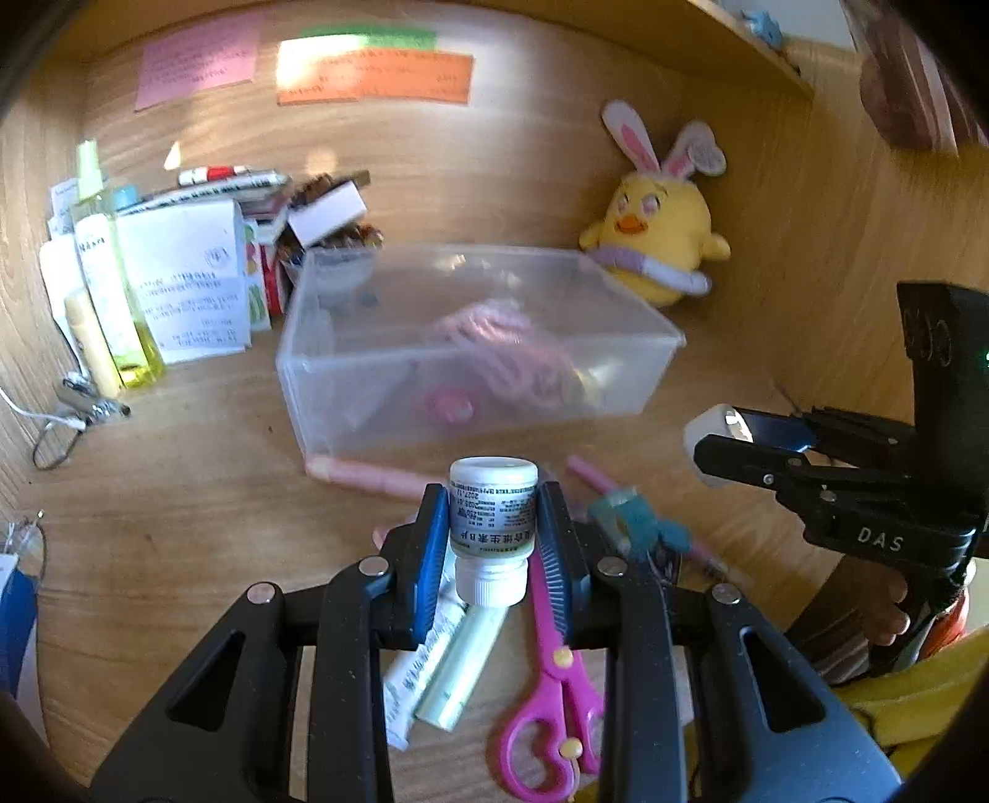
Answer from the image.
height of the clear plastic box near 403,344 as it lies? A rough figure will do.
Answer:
About 8 centimetres
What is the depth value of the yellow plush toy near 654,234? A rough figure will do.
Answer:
About 38 centimetres
